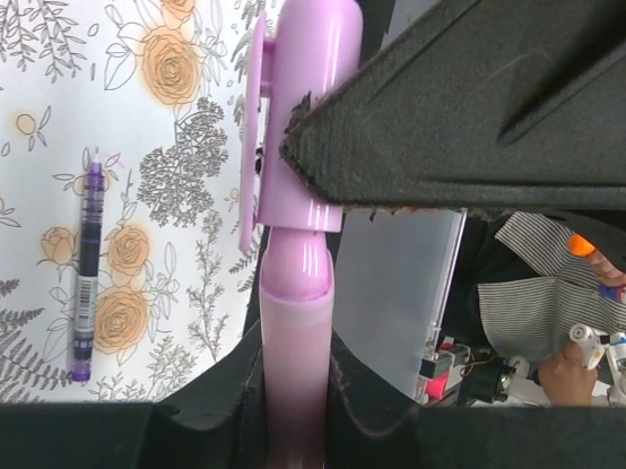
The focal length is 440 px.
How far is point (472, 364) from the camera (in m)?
1.016
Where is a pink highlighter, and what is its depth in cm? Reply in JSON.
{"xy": [312, 55], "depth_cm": 7.1}
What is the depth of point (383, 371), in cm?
64.1
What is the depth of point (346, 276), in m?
0.475
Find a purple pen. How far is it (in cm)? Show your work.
Position in the image: (92, 220)
Edges: (80, 381), (96, 157)
Size in the image = sqrt((96 - 80)**2 + (381 - 157)**2) = 225 px
Actual size ~ 11.9 cm
Distance from the camera = focal length * actual size / size in the image = 440 * 11.9 / 225 = 23.3 cm
